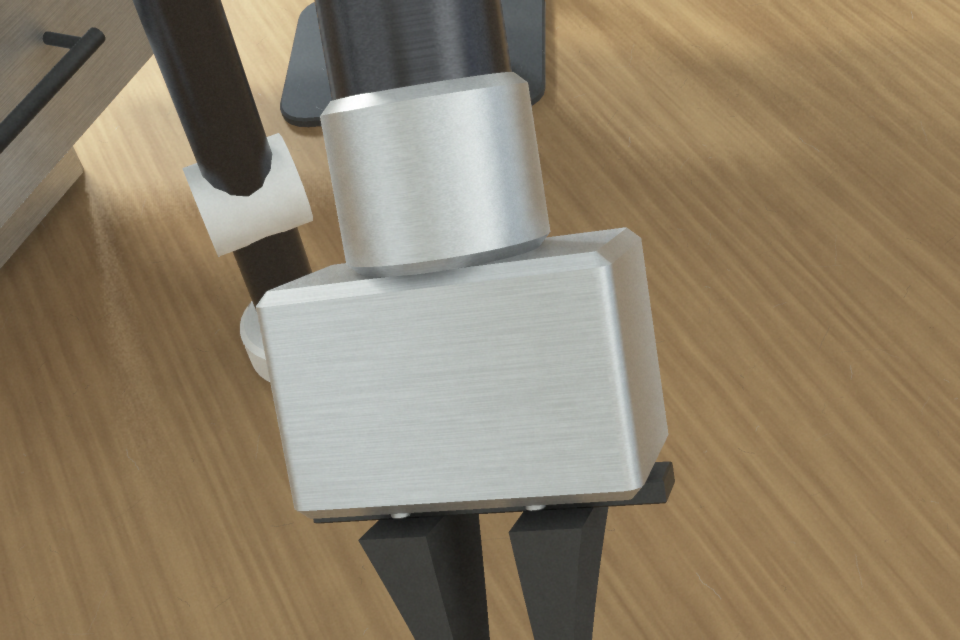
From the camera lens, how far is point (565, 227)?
90.6 centimetres

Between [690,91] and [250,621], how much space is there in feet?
1.76

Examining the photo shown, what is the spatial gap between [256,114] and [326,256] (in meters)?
0.23

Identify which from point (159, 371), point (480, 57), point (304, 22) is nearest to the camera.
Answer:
point (480, 57)

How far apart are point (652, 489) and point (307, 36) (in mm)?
863

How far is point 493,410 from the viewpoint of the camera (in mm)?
283

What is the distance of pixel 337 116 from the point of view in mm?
283

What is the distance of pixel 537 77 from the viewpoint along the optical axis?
1.01 meters

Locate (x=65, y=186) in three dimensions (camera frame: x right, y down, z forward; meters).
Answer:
(-0.329, -0.106, 0.986)

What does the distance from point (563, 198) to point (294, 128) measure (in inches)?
9.58

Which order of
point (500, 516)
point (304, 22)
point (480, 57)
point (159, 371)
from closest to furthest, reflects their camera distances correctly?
point (480, 57) < point (500, 516) < point (159, 371) < point (304, 22)

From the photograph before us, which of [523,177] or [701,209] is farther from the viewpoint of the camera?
[701,209]

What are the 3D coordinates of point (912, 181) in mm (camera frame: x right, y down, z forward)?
(310, -99, 892)

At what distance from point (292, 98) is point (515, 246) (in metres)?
0.78

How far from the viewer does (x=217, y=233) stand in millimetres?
727

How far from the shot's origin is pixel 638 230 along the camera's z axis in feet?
2.93

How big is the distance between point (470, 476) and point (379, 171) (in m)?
0.07

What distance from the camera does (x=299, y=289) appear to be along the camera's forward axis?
0.965 feet

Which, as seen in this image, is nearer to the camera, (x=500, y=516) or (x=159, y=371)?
(x=500, y=516)

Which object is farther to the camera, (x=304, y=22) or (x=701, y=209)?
(x=304, y=22)

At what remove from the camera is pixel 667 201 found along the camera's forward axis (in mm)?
910

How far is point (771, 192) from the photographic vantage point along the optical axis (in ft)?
2.96

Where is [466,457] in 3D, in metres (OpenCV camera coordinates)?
(-0.003, 0.032, 0.288)
